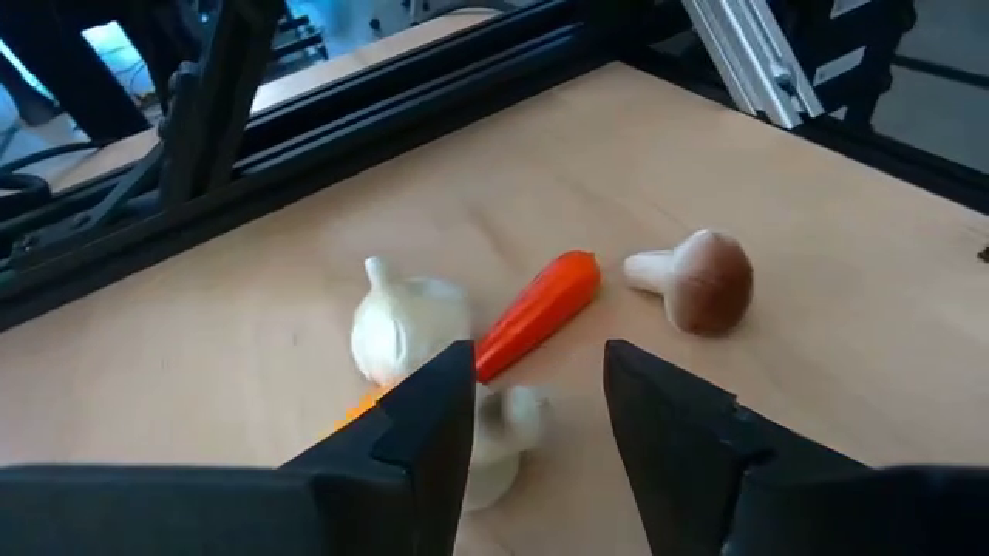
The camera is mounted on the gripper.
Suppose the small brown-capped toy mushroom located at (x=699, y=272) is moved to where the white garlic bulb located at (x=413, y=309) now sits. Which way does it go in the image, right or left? left
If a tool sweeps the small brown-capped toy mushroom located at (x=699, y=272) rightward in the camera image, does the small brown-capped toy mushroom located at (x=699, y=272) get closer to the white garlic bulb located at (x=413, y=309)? no
